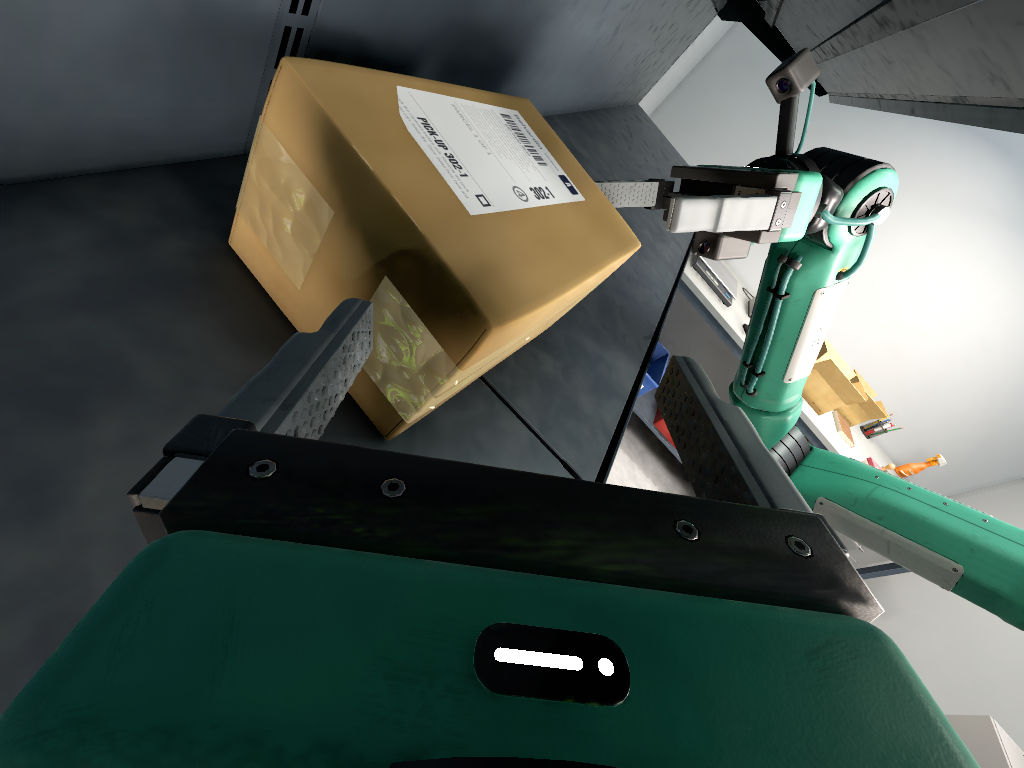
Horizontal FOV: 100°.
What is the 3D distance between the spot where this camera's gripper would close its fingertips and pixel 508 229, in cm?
8.3

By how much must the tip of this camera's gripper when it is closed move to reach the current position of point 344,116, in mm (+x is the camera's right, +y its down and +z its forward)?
(-73, -98, 14)

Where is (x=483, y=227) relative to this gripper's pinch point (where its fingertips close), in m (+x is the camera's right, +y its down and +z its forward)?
(-0.017, -0.061, 0.039)

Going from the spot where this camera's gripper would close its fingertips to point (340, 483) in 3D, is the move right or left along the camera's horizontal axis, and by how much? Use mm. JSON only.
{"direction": "left", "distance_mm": 31}

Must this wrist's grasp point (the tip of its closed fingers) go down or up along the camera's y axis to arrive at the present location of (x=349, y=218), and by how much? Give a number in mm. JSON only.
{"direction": "up", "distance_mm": 60}

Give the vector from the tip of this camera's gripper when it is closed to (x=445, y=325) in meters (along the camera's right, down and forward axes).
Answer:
(-0.032, -0.013, 0.022)

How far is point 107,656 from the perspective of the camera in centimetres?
4.5

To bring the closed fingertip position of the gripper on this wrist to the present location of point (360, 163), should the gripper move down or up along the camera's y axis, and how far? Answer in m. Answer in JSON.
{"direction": "up", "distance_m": 0.076}

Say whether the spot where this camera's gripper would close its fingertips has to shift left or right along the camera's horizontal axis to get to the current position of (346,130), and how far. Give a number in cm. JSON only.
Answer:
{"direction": "left", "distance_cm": 7.0}

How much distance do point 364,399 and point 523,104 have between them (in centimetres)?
24.4

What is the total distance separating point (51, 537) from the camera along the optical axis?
5.94 inches

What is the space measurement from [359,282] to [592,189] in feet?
0.655

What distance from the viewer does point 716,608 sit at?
0.063m

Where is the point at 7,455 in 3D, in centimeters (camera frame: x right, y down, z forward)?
(-17.9, 2.5, 15.4)

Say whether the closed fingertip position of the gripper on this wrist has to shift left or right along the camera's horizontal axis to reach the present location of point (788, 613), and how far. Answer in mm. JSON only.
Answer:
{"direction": "right", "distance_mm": 38}

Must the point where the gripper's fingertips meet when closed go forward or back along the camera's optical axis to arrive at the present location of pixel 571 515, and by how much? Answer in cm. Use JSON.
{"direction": "back", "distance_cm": 9.1}

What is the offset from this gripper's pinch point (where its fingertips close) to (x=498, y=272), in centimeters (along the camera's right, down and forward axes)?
(-1.0, -3.7, 2.8)

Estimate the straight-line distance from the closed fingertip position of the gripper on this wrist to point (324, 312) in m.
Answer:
0.121

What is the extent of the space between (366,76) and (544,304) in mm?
136

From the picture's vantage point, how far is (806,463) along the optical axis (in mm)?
583
